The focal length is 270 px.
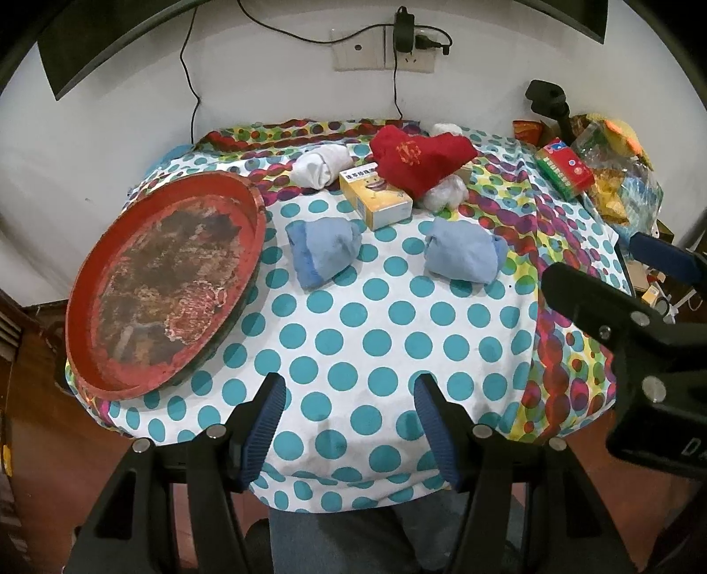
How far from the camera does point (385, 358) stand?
0.735 feet

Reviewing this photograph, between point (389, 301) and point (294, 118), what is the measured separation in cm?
40.8

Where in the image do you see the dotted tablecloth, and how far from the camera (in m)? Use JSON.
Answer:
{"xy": [353, 335], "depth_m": 0.236}

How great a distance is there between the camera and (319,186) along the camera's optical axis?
12.59 inches

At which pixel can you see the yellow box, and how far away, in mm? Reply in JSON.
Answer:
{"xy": [376, 198], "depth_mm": 276}

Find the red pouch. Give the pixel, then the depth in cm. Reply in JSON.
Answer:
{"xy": [420, 157], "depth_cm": 24.2}

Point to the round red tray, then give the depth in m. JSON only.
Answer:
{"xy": [132, 379], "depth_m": 0.218}

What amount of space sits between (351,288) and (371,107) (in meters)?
0.38

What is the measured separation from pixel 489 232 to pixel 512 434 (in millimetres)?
226

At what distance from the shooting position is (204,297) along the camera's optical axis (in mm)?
262

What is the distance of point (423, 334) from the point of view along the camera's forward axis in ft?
0.76

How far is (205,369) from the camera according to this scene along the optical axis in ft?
0.74

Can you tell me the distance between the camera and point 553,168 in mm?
316

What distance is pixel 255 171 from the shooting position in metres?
0.37

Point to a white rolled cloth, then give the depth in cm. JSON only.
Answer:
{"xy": [320, 165], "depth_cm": 29.9}

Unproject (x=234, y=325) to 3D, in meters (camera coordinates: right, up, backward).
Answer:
(-0.110, -0.020, -0.245)

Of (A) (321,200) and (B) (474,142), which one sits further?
(B) (474,142)

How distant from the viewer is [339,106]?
398mm

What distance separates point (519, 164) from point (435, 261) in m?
0.30

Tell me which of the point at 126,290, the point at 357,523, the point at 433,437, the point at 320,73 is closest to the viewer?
the point at 433,437

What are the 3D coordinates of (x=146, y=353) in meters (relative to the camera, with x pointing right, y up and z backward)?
(-0.221, -0.053, -0.233)

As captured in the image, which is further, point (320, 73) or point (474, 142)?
point (474, 142)
